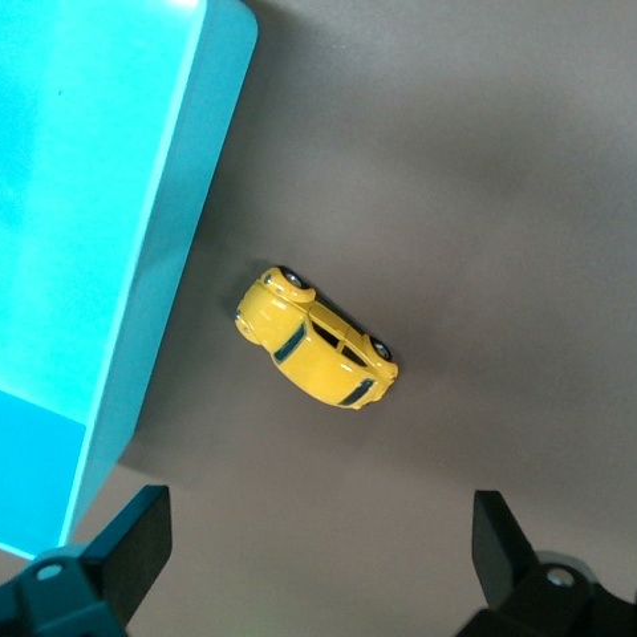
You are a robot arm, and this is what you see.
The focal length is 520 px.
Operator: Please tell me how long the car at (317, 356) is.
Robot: Probably 10.5 cm.
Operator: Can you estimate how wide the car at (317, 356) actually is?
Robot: The car at (317, 356): about 5.0 cm.
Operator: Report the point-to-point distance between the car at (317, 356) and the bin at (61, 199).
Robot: They're about 17.9 cm apart.
